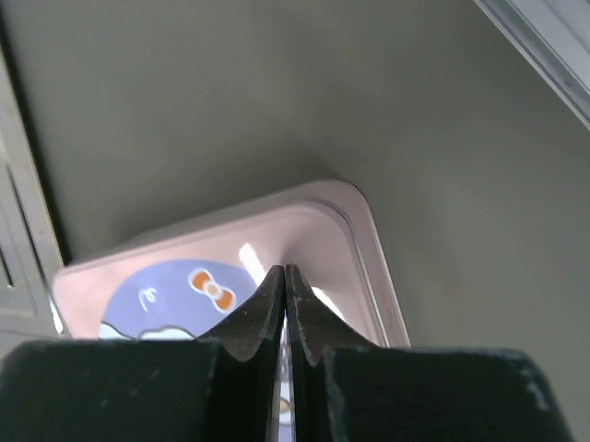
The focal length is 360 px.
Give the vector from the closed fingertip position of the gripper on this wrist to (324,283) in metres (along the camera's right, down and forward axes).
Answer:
(0.016, 0.004, 0.000)

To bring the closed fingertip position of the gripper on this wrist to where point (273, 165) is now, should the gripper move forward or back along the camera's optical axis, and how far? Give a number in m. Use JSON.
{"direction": "forward", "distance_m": 0.054}

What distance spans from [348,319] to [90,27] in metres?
0.227

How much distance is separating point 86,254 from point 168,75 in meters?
0.155

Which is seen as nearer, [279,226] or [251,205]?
[279,226]

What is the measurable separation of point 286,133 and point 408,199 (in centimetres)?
7.3

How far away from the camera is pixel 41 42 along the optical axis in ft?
0.764

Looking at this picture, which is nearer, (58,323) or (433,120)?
(433,120)

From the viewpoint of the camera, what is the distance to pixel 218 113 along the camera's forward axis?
20.6 centimetres

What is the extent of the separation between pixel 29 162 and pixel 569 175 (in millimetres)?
332

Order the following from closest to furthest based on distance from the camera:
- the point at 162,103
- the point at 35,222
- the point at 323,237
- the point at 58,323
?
1. the point at 323,237
2. the point at 162,103
3. the point at 35,222
4. the point at 58,323

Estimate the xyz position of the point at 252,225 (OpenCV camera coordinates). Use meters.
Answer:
(-0.018, 0.000, 0.153)

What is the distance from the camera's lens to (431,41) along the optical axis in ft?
0.529

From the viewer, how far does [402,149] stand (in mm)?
178

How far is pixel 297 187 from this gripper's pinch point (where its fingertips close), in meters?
0.061

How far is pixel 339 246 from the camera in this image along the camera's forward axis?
14.3 centimetres

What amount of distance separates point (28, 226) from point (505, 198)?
340 mm

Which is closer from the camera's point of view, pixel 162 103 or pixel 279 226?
pixel 279 226

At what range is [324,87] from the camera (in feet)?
0.598

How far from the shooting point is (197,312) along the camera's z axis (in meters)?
0.175

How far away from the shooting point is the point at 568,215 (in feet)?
0.534

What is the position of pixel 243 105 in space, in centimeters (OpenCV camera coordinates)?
(-2.8, -6.6, 19.9)

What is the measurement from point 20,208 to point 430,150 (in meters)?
0.308

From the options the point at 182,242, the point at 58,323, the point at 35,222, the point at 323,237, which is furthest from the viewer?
the point at 58,323

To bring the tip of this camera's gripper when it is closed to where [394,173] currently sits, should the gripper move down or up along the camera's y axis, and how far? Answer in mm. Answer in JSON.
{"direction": "up", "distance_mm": 46}

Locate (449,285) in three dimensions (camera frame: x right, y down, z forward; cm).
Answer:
(8.2, 3.3, 19.0)

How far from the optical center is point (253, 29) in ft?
0.609
